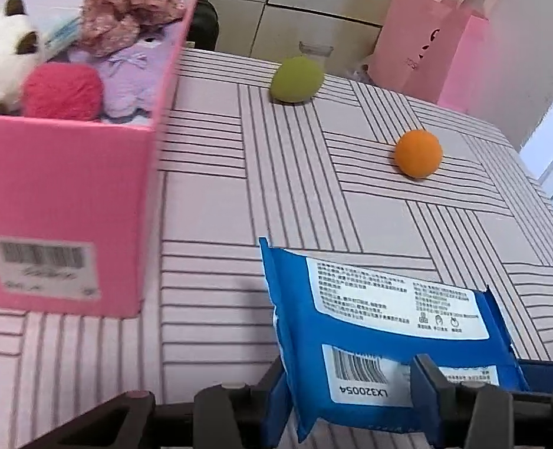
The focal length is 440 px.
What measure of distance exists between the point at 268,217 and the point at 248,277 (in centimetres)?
5.2

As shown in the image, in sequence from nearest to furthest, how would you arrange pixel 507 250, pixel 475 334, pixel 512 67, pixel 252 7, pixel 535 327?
1. pixel 475 334
2. pixel 535 327
3. pixel 507 250
4. pixel 512 67
5. pixel 252 7

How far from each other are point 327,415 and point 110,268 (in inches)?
4.09

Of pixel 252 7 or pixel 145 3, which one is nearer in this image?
pixel 145 3

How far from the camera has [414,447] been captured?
0.19 metres

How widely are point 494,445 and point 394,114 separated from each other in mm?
423

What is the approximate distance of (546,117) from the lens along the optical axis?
0.62 meters

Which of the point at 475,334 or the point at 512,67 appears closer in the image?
the point at 475,334

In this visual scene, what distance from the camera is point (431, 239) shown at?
0.32 meters

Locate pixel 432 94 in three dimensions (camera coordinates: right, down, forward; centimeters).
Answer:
(29.8, -26.2, 80.6)

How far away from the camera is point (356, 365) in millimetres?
150

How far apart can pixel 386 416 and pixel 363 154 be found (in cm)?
26.6

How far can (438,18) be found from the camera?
0.82m

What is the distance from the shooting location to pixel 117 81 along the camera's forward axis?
0.30m

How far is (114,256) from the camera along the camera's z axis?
0.17 metres

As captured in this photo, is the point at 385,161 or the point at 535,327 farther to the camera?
the point at 385,161

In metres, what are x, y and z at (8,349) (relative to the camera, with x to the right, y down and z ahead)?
(-0.131, 0.055, 0.177)

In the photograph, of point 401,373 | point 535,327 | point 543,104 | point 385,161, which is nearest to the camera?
point 401,373

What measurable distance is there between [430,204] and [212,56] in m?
0.26

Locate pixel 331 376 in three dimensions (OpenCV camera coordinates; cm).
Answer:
(1.8, 5.1, 14.3)

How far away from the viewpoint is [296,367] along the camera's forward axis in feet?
0.47

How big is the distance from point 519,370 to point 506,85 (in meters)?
0.70

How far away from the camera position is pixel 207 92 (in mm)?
374
